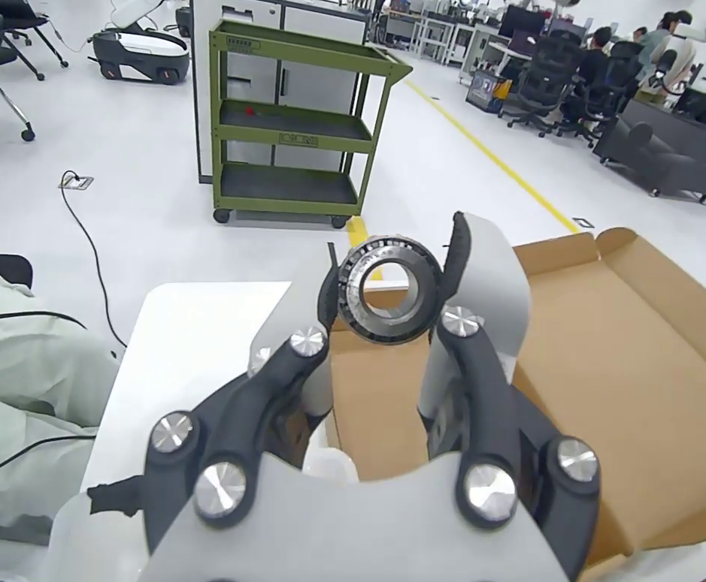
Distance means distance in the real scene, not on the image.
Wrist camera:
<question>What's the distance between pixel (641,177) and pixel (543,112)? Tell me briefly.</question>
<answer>I get 1.04 meters.</answer>
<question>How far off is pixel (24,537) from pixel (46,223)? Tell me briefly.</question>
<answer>They're about 1.30 meters apart.</answer>
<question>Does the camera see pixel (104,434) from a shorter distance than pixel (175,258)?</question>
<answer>Yep.</answer>
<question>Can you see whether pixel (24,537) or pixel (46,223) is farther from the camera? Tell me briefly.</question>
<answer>The more distant is pixel (46,223).</answer>
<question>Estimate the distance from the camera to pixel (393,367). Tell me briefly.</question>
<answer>Its depth is about 0.45 meters.</answer>
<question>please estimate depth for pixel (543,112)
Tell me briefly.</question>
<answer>That's 3.05 meters.</answer>
